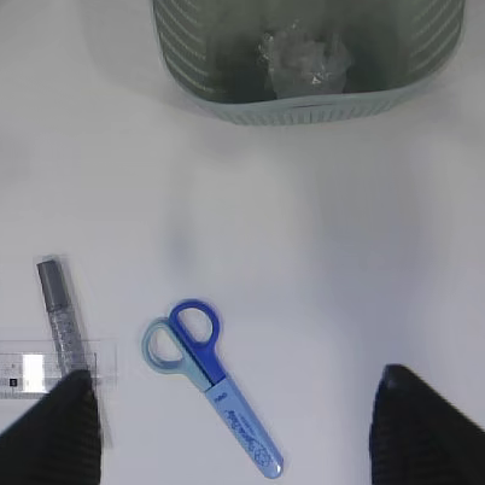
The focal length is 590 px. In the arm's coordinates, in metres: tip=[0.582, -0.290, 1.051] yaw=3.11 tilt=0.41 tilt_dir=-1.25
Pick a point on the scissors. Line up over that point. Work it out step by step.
Scissors: at (199, 364)
Where the gripper would land: (284, 282)
Error right in the picture ≈ -0.053 m
Error up in the picture ≈ -0.053 m
Picture right, in the arm's axes = (cos(yaw), sin(yaw)) = (cos(3.11), sin(3.11)) = (-1.000, 0.032)
Picture up, in the arm's axes = (-sin(yaw), cos(yaw)) = (-0.032, -1.000)
Move = error right × picture right + error up × picture up = -0.053 × (-1.000, 0.032) + (-0.053) × (-0.032, -1.000) = (0.055, 0.051) m
Target = tip + move = (0.582, -0.290) + (0.055, 0.051) = (0.637, -0.239) m
Length of the move = √(0.055² + 0.051²) = 0.075 m
Lined up already (within 0.02 m)? 0.075 ≥ 0.02, so no
